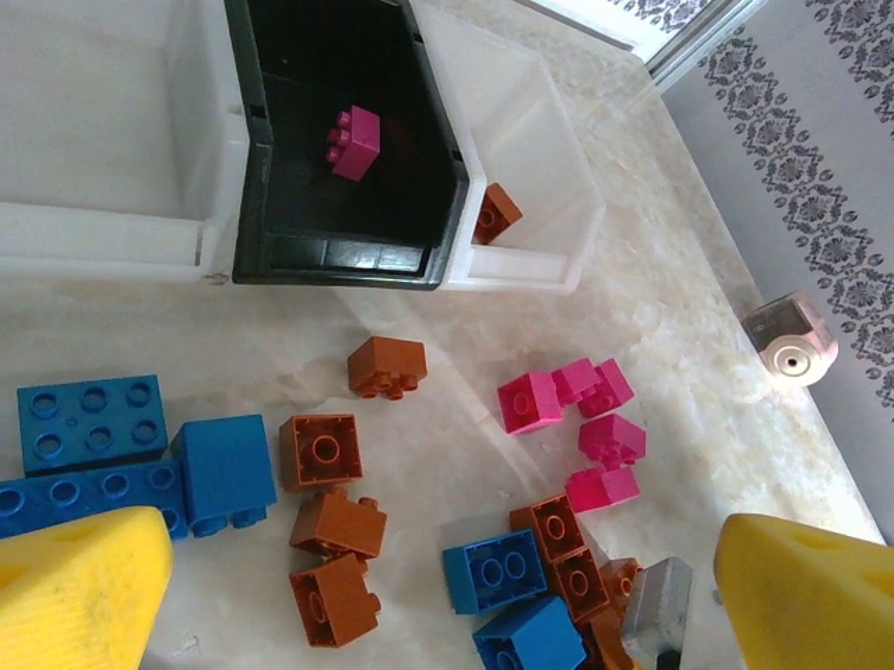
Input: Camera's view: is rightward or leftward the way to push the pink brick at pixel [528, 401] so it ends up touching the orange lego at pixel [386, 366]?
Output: leftward
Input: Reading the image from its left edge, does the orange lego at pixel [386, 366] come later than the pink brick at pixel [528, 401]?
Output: no
